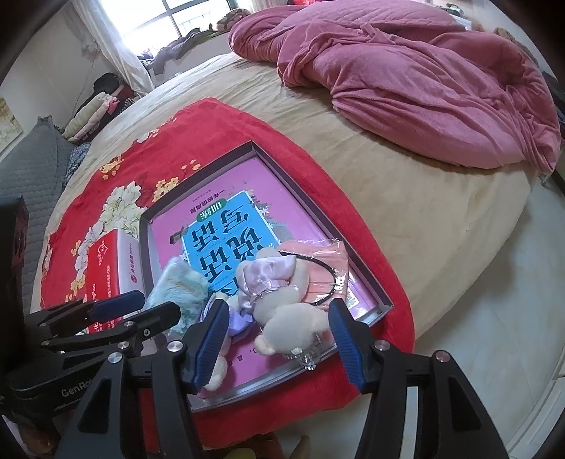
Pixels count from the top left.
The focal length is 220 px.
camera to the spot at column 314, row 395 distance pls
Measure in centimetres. From the lens, the spot at column 314, row 395 is about 17.2 centimetres away.
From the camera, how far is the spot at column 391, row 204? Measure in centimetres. In this image, the depth of the spot at column 391, row 204 is roughly 24.0 centimetres.
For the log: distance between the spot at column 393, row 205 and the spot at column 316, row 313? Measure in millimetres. The actual distance between the spot at column 393, row 205 and the spot at column 316, row 313 is close to 172 millimetres.
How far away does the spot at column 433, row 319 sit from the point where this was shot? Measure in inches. The spot at column 433, row 319 appears at a camera distance of 7.7 inches.
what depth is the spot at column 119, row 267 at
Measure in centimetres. In camera coordinates, the spot at column 119, row 267 has a depth of 20.4 centimetres.
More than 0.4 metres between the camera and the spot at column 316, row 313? nope
